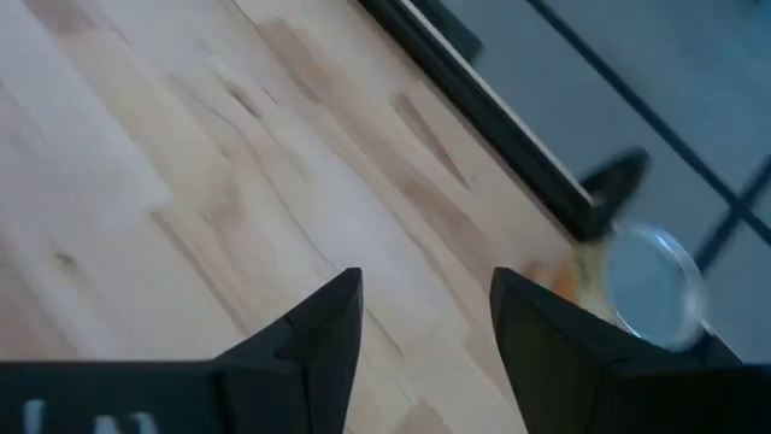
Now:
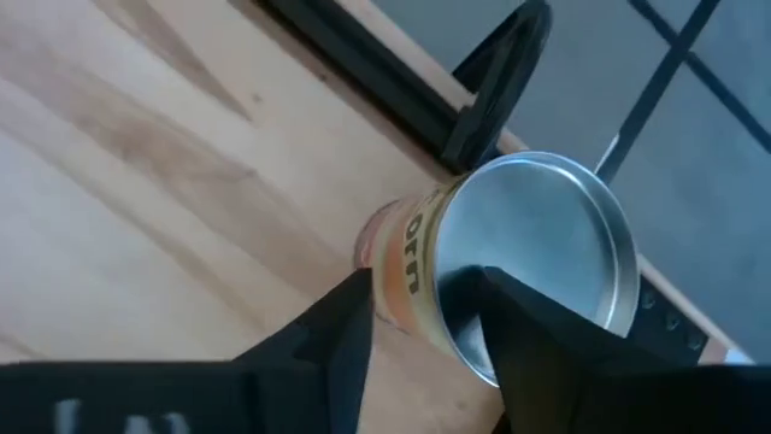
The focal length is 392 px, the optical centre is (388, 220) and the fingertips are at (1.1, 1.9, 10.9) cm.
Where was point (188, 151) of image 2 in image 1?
[437, 200]
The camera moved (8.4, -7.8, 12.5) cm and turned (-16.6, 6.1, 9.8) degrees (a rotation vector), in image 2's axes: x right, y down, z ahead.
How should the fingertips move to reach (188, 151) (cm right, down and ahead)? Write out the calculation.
Match in image 1: (437, 200)
Lens distortion: small
Without the rotation = (437, 200) rotated by (16.6, -6.1, -9.8) degrees = (382, 77)
Parallax in x = 382 - 188 = 194 px
Pixels from centre = 382 - 388 = -6 px
Depth = (focal length · move right - pixels from centre · move ahead) / parallax = (392 · 8.4 - (-6) · 12.5) / 194 = (3292.8 - (-75)) / 194 = 3367.8 / 194 = 17.4 cm
Right of the camera = (x - centre x) · depth / focal length = (188 - 388) · 17.4 / 392 = -8.9 cm
Down from the camera = (y - centre y) · depth / focal length = (151 - 220) · 17.4 / 392 = -3.1 cm
From the fingertips = (right, down, depth) - fingertips = (-8.9, -3.1, 17.4) - (1.1, 1.9, 10.9) = (-10.0, -5.0, 6.5) cm
Between the fingers? no
